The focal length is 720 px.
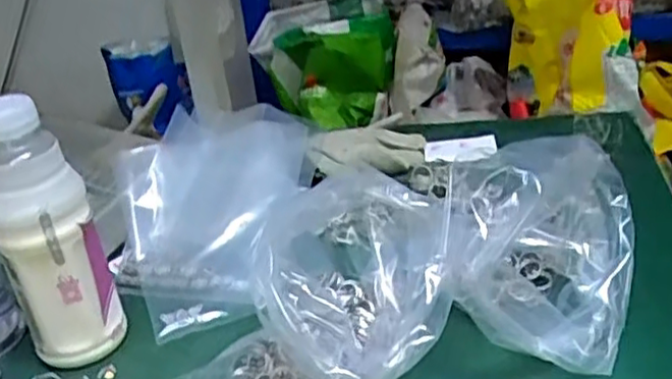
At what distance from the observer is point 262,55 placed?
1.738m

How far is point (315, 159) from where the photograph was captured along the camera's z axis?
0.696m

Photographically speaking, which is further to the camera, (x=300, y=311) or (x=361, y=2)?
(x=361, y=2)

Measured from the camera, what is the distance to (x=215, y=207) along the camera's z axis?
25.53 inches

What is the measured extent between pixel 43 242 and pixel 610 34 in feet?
4.550

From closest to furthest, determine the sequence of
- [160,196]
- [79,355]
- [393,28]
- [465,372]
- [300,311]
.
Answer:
[300,311], [465,372], [79,355], [160,196], [393,28]

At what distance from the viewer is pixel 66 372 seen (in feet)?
1.691

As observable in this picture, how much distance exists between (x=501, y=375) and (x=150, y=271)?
303mm

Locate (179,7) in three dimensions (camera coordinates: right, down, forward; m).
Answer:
(-0.157, -0.183, 0.720)

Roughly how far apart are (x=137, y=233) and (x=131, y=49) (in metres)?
1.590

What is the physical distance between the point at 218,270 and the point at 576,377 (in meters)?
0.291

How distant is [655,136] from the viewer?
1636 mm

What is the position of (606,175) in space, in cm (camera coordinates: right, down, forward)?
(18.1, -0.9, 47.8)

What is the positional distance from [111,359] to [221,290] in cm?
9.9

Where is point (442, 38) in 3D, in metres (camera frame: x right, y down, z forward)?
(0.249, -0.354, 1.677)

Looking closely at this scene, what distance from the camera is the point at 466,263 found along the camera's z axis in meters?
0.427

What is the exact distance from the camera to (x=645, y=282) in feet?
1.740

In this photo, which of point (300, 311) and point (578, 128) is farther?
point (578, 128)

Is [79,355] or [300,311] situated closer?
[300,311]

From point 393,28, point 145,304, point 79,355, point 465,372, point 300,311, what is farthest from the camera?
point 393,28

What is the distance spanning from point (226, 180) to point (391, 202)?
8.24 inches

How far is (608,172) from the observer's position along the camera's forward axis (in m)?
0.476

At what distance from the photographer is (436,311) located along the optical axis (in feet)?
1.395
